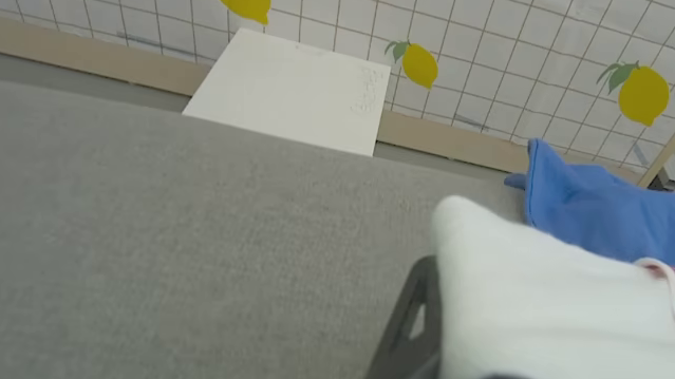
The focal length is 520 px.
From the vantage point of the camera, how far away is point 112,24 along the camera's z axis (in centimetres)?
81.1

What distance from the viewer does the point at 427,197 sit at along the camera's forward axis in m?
0.270

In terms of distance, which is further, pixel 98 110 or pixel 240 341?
pixel 98 110

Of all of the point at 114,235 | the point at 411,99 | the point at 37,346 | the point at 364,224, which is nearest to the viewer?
the point at 37,346

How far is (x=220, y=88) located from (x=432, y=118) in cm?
32.1

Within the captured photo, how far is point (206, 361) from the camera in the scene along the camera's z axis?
0.597 ft

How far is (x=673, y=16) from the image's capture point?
62.8 centimetres

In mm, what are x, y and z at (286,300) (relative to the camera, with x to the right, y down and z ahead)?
(-19, 43, 205)

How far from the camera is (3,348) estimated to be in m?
0.181

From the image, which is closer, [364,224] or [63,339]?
[63,339]

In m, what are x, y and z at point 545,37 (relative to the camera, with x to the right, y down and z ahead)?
(0.286, -0.212, 0.685)

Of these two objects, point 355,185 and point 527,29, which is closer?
point 355,185

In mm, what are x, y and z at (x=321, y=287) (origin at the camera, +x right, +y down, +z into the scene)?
(-6, 40, 212)

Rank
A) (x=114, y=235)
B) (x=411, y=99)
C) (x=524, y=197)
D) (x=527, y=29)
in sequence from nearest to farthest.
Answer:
(x=114, y=235), (x=524, y=197), (x=527, y=29), (x=411, y=99)

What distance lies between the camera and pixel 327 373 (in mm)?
182

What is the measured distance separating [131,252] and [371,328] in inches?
3.89

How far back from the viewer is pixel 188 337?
18.9 centimetres

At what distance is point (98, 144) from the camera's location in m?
0.269

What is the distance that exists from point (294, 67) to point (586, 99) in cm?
43.0

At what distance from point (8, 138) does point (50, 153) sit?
0.023 m

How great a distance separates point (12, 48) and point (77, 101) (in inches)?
27.09

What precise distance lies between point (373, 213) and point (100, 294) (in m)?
0.119

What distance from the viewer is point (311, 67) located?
2.418 feet
